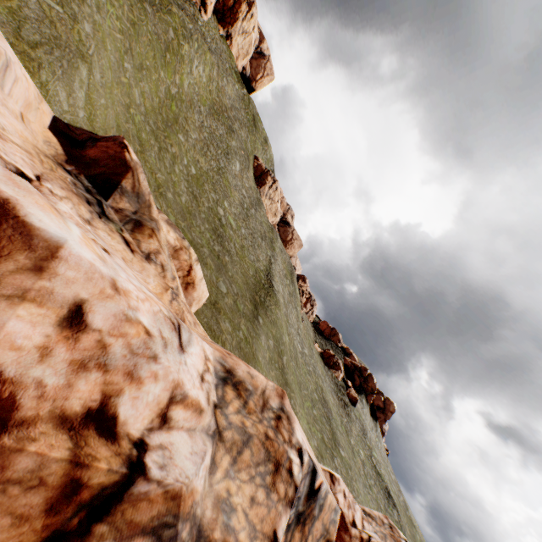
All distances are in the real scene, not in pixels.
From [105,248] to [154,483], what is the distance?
20.2 ft

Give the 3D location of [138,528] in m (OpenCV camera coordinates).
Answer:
(-1.60, 3.12, 3.28)

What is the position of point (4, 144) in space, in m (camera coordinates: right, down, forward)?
(-7.26, -3.45, 7.39)

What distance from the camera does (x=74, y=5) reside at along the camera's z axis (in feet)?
46.6

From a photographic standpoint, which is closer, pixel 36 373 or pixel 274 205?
pixel 36 373

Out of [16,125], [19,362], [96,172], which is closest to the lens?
[19,362]

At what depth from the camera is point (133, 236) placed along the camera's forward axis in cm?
1123

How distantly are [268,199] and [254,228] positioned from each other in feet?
68.5

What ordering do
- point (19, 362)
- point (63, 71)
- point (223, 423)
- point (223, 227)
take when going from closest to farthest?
point (19, 362), point (223, 423), point (63, 71), point (223, 227)

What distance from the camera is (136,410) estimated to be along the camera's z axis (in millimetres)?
3926

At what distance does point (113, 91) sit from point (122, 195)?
10.4 meters

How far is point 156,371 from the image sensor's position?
4086 millimetres

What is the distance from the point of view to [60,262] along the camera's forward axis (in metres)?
2.92

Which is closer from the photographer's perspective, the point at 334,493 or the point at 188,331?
the point at 188,331

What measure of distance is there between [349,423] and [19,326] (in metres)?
55.0

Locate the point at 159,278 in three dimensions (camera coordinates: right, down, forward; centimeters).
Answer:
(-455, 29, 1107)

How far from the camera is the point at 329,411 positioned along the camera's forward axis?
1583 inches

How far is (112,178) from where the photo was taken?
471 inches

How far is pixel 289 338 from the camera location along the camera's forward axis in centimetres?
3769

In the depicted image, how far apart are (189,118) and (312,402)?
38.8m

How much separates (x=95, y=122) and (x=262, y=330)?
843 inches

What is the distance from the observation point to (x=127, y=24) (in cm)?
2058

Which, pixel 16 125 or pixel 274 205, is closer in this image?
pixel 16 125
